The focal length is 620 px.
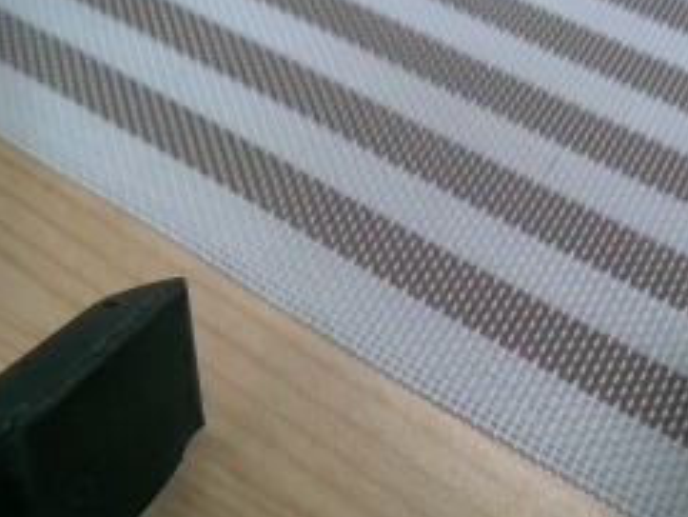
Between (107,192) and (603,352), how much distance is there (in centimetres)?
9.9

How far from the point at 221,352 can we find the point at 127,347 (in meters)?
0.04

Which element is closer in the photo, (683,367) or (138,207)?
(683,367)

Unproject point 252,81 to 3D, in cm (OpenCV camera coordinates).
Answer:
(-1.9, -3.8, 14.0)

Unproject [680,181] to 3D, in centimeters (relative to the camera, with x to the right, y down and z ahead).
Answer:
(6.9, -1.6, 11.8)

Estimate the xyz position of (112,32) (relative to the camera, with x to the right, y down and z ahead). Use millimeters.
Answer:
(-51, -51, 150)

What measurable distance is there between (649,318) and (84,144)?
4.60 inches

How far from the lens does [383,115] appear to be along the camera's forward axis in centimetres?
13.2

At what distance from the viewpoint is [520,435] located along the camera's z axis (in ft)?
0.33

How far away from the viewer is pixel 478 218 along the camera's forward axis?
0.12m

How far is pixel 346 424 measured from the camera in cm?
10.4

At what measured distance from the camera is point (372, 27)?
0.14m

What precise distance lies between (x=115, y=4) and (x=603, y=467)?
0.14m

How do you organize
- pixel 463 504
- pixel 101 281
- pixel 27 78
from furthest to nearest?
pixel 27 78
pixel 101 281
pixel 463 504

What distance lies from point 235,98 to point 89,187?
3.4 centimetres

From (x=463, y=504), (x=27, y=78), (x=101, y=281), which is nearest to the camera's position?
(x=463, y=504)

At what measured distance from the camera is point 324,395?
10.7 cm

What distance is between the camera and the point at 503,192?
0.396ft

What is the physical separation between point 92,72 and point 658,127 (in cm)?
12.3

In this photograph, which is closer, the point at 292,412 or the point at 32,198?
the point at 292,412

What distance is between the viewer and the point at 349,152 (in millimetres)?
129

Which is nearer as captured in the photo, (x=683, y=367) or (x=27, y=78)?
(x=683, y=367)

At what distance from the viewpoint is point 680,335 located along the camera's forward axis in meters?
0.10
